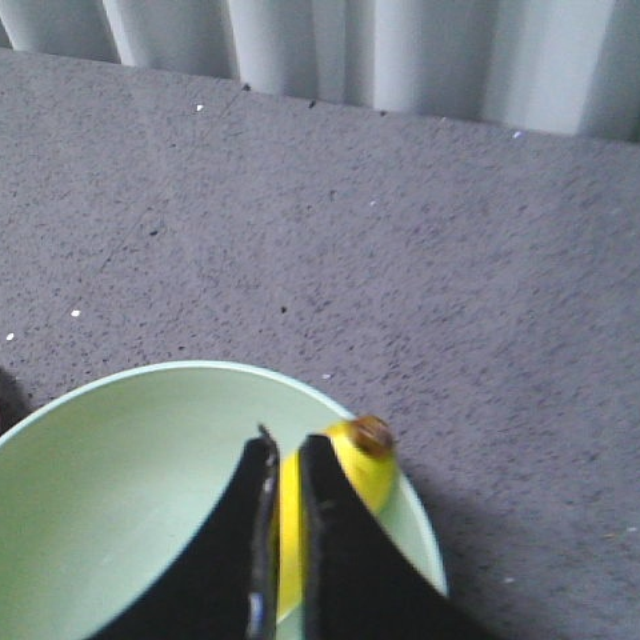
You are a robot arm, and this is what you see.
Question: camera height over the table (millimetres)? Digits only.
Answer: 318

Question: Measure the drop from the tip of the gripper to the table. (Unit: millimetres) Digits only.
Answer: 210

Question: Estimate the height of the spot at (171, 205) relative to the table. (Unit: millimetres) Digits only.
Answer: 0

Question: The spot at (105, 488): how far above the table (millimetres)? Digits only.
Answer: 46

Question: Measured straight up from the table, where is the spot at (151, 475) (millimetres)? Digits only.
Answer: 42

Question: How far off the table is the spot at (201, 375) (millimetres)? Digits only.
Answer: 92

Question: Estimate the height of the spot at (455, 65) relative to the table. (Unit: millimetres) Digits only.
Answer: 34

